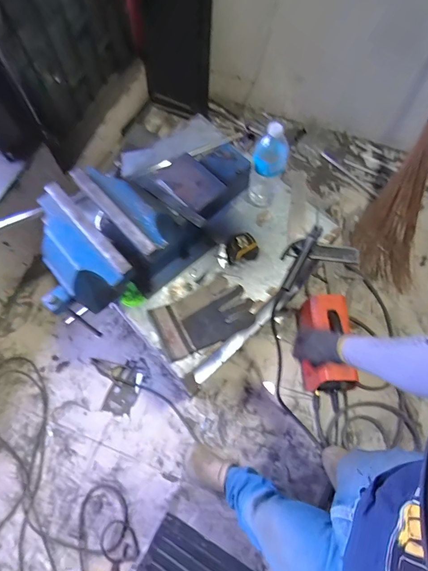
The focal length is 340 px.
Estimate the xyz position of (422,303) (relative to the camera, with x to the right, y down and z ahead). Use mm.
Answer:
(877, 76, 1421)

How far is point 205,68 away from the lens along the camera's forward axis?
64.93 inches

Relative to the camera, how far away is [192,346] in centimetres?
80.3

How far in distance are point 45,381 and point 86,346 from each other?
19.1 centimetres

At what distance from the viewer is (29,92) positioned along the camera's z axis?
3.919 feet

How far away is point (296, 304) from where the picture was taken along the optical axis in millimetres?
1424

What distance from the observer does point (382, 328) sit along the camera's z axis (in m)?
1.372

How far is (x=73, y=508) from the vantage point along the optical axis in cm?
114.8

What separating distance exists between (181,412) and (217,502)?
0.315 meters

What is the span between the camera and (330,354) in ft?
2.192

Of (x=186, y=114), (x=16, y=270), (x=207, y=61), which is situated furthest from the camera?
(x=186, y=114)

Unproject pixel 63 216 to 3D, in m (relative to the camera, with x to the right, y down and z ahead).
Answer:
(-0.295, -0.136, 0.658)

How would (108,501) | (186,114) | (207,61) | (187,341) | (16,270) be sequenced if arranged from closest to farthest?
(187,341), (108,501), (16,270), (207,61), (186,114)

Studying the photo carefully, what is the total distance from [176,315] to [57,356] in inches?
29.31

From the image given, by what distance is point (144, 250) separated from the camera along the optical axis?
635mm

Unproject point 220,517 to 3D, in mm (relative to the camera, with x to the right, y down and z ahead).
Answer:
(21, 773, 1140)

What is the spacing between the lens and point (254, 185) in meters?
0.956

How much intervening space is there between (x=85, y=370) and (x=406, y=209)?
146.0 centimetres

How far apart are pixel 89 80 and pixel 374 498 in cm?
176.3

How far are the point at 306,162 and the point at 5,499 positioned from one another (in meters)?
1.886

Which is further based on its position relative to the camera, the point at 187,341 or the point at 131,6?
the point at 131,6

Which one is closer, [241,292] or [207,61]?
[241,292]
